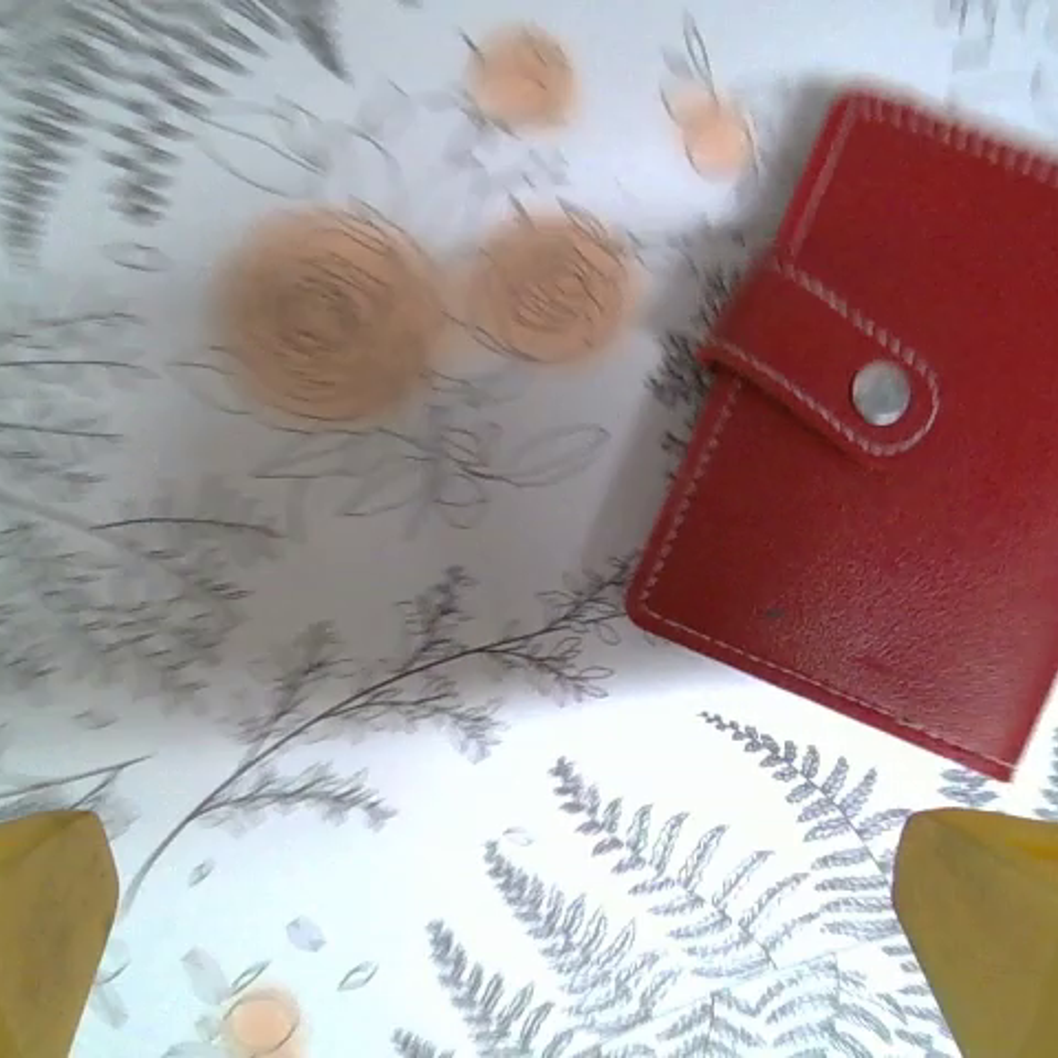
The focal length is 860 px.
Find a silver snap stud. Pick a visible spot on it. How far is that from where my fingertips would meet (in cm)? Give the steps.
Where the fingertips would meet: at (535, 844), depth ≈ 9.4 cm
Silver snap stud: at (880, 391), depth ≈ 14.4 cm
Ahead = object depth − fingertip depth = 14.4 − 9.4 = 5.0 cm
Right of the fingertips ≈ 5.9 cm
Down from the fingertips ≈ -5.8 cm
Total distance = √(ahead² + right² + down²) = √(5.0² + 5.9² + (-5.8)²) = 9.7 cm
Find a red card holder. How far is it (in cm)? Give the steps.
Pixel: (955, 358)
Opposite edges: (800, 694), (1036, 155)
Apparent size = √((1036 − 800)² + (694 − 155)²) = 588 px
Real size ≈ 10.3 cm
Depth = focal length × real size / apparent size = 860 × 10.3 / 588 = 15.1 cm
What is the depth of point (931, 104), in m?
0.162
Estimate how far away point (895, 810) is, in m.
0.161
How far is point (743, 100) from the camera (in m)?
0.161
